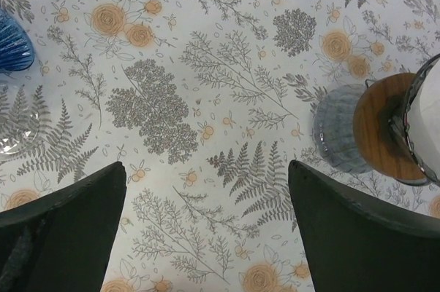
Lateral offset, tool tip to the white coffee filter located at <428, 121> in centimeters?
Right 14.3 centimeters
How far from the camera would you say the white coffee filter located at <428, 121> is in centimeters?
About 18.2 centimeters
